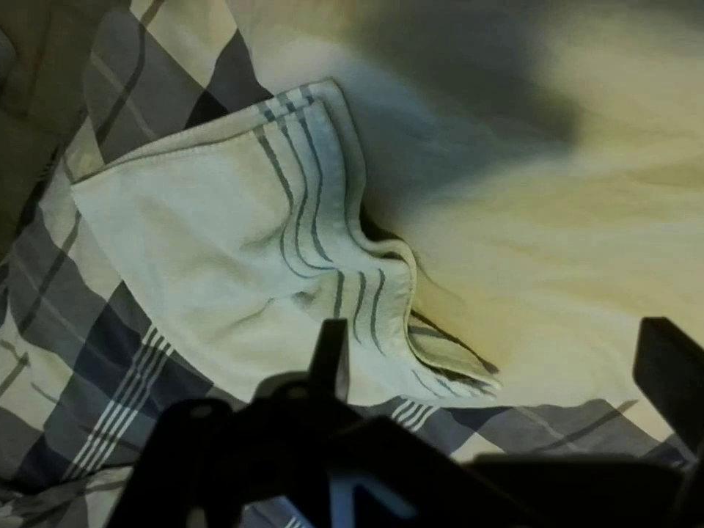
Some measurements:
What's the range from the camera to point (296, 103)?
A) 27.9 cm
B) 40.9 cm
B) 40.9 cm
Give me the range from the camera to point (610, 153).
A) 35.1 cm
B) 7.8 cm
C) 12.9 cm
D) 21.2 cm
A) 35.1 cm
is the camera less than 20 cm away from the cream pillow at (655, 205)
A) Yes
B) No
B) No
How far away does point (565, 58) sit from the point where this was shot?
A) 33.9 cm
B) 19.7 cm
A) 33.9 cm
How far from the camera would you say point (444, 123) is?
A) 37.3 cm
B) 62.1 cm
A) 37.3 cm
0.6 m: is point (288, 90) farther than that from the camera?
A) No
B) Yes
A) No
